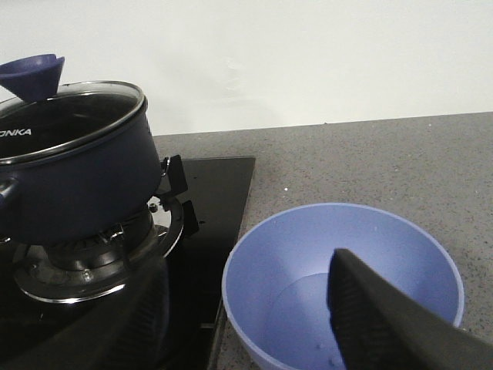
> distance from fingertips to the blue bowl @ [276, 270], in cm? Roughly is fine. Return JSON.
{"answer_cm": 21}
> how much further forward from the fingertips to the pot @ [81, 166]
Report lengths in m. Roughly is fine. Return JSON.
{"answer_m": 0.18}
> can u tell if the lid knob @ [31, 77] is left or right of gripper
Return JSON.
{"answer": "left"}
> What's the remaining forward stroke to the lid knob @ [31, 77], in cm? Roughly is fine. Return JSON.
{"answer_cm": 24}
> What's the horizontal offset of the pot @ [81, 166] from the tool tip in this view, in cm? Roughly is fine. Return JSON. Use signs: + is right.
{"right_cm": -13}
